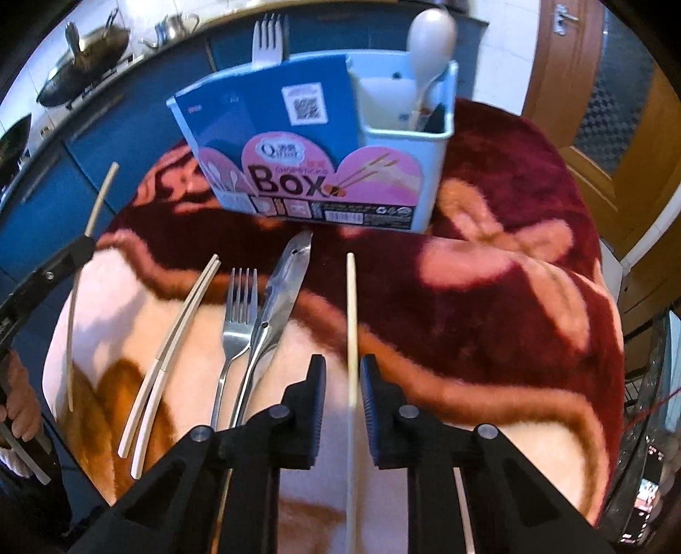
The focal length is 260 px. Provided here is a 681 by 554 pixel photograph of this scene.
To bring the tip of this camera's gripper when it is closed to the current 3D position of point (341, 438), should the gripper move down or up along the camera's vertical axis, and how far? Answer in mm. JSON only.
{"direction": "down", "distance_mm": 36}

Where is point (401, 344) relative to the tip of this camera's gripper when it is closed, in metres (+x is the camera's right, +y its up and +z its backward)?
(0.032, 0.010, -0.009)

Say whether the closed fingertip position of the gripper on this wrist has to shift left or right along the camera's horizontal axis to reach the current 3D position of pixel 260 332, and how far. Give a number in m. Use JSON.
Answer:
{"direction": "left", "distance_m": 0.049}

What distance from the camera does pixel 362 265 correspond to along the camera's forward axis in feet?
0.539

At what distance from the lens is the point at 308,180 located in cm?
15.0

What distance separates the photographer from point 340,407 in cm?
12.7

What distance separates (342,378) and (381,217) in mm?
108

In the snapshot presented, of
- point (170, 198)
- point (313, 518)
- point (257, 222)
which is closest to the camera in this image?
point (313, 518)

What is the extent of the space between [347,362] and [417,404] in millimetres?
44

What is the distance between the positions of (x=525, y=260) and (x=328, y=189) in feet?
0.478

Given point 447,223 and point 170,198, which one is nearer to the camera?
point 447,223

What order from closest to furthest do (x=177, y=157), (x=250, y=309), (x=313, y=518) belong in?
1. (x=313, y=518)
2. (x=250, y=309)
3. (x=177, y=157)

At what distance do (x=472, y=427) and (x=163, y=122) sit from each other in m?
0.712

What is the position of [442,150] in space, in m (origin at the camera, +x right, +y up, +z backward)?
(0.056, 0.081, -0.121)

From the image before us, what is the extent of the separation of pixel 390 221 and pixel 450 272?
0.054 m

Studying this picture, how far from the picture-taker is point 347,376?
0.439 ft

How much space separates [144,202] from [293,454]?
367 millimetres

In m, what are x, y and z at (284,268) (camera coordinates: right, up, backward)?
(-0.037, 0.018, -0.168)

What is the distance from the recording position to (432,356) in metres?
0.134

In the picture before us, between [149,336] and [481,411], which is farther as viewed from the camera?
[149,336]

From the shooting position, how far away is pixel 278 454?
0.065 meters

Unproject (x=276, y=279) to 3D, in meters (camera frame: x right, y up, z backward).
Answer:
(-0.042, 0.011, -0.165)

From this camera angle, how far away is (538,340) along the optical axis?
128 millimetres

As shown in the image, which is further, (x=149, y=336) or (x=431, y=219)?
(x=431, y=219)

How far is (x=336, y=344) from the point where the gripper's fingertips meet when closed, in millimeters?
17

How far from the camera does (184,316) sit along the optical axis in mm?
161

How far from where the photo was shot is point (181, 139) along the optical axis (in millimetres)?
316
